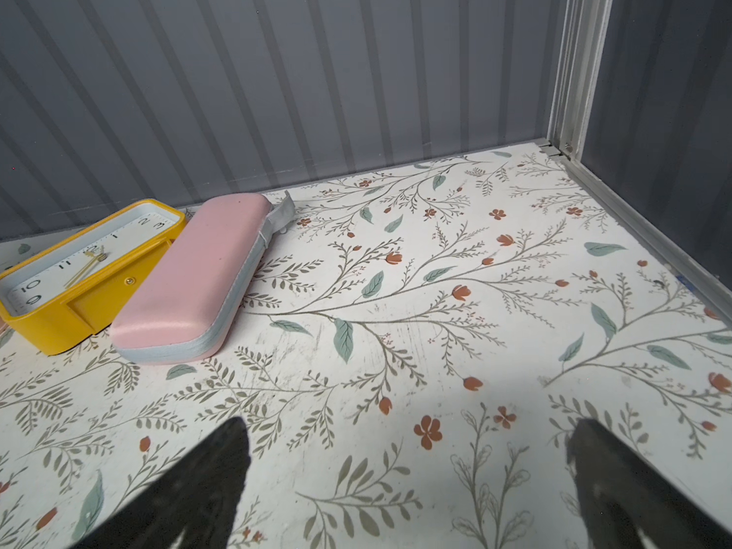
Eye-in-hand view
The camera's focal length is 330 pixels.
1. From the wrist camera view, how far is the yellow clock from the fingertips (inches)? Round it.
Approximately 13 in.
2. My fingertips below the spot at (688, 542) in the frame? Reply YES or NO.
NO.
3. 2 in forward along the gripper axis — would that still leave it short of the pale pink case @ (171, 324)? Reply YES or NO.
YES.
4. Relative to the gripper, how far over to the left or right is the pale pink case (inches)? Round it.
From here, 7 in left.
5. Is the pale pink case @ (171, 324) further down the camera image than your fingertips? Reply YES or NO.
NO.
